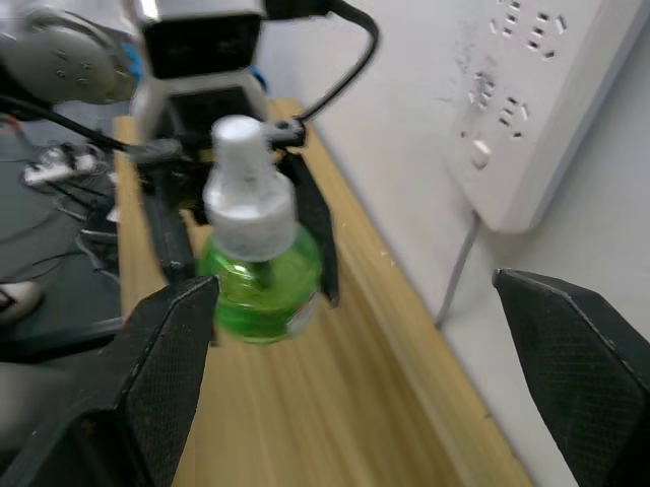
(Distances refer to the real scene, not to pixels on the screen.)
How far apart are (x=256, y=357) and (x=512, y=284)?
0.300 meters

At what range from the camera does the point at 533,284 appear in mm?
88

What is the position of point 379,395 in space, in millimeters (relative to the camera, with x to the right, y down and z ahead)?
(47, 134, 349)

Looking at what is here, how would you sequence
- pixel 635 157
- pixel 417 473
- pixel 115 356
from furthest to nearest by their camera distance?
1. pixel 417 473
2. pixel 635 157
3. pixel 115 356

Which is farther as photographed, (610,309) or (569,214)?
(569,214)

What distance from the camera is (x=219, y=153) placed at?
0.376 ft

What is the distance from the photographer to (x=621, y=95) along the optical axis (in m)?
0.199

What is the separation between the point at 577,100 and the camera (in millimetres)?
187

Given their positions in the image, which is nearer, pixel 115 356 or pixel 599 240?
pixel 115 356

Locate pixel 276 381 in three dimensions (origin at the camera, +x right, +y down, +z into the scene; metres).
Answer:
(-0.043, 0.122, 0.348)

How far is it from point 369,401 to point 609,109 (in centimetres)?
27.3

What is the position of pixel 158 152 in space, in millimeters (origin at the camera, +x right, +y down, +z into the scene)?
(-69, -37, 164)

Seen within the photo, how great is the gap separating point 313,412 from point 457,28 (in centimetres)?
32.5

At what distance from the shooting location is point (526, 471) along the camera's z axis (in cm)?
31.9

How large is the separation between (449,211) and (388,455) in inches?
8.26

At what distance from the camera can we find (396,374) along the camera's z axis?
0.363 metres

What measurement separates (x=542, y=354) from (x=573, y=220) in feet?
0.621

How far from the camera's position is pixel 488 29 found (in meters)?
0.234

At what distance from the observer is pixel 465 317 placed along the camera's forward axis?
0.367 meters

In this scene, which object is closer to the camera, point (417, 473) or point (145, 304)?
point (145, 304)

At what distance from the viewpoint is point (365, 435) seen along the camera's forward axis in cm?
32.6

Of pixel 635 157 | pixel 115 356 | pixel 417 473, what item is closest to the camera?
pixel 115 356

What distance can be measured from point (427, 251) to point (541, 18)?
24.3cm
